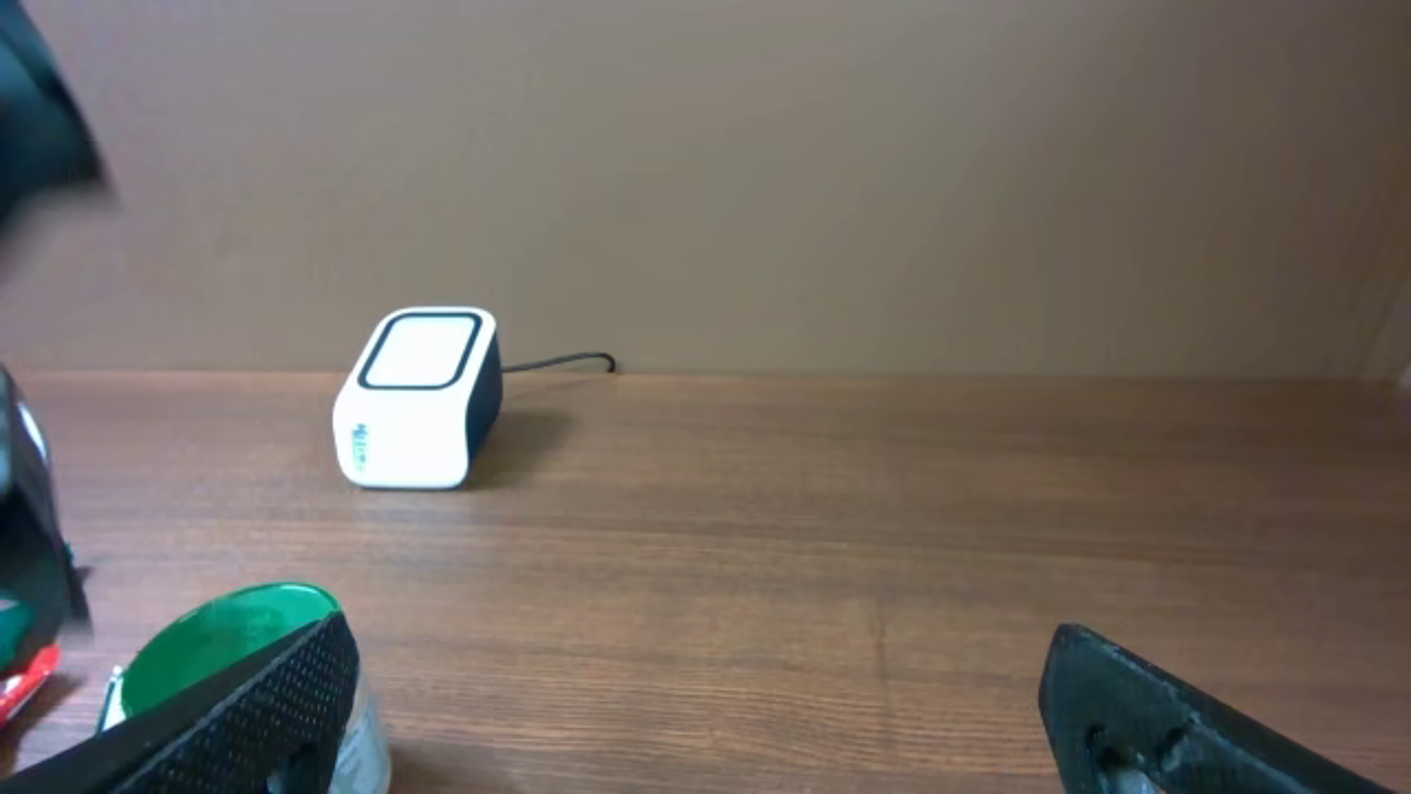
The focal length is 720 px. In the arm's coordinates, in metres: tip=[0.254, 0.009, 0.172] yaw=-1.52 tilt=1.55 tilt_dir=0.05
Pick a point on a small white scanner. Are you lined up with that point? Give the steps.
Small white scanner: pixel (419, 398)
Spot straight below the gripper: below the image
Gap right in the image ≈ -0.186 m
Gap up in the image ≈ 0.347 m
Image right, in the arm's axes = (cos(yaw), sin(yaw)) = (cos(-1.52), sin(-1.52)) = (0.051, -0.999)
Image up, in the arm's axes = (-sin(yaw), cos(yaw)) = (0.999, 0.051)
Move = gap right × image right + gap up × image up = -0.186 × (0.051, -0.999) + 0.347 × (0.999, 0.051) = (0.337, 0.204) m
New position = tip + move = (0.254, 0.009) + (0.337, 0.204) = (0.591, 0.213) m
Length of the move = √(0.337² + 0.204²) = 0.394 m
Lined up (within 0.02 m)? 0.394 ≥ 0.02, so no
